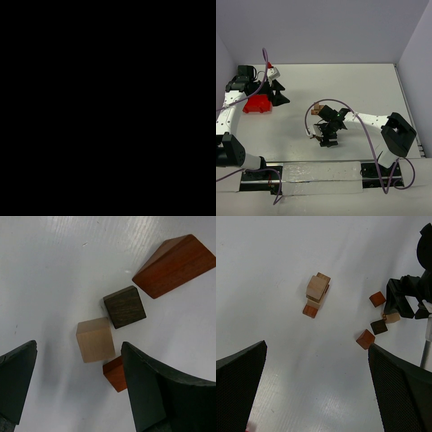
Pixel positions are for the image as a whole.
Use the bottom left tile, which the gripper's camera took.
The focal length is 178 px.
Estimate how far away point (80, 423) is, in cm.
22.4
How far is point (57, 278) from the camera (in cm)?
16.2
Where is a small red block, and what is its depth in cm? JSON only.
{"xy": [115, 373], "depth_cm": 17.9}
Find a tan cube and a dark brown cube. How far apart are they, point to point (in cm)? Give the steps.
Tan cube: pixel (94, 338), depth: about 15.0 cm
Dark brown cube: pixel (125, 306), depth: about 15.5 cm
Difference across the image: about 3.8 cm
Depth difference = 15.5 - 15.0 = 0.5 cm
Straight-line distance = sqrt(difference across the image^2 + depth difference^2) = sqrt(3.8^2 + 0.5^2) = 3.8 cm
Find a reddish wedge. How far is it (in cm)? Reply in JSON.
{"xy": [175, 265], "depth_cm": 12.8}
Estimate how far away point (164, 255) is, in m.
0.128
